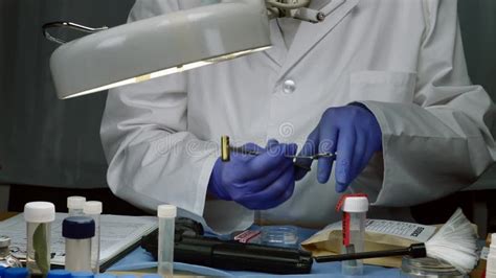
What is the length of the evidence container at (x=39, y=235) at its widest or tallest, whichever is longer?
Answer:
8 cm
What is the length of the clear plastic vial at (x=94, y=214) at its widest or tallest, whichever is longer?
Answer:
8 cm
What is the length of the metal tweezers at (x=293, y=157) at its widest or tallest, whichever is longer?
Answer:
14 cm
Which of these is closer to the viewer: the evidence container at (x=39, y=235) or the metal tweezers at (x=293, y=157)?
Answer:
the evidence container
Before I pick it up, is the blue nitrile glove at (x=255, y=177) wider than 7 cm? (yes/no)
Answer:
yes
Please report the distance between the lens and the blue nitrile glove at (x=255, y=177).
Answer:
142 cm
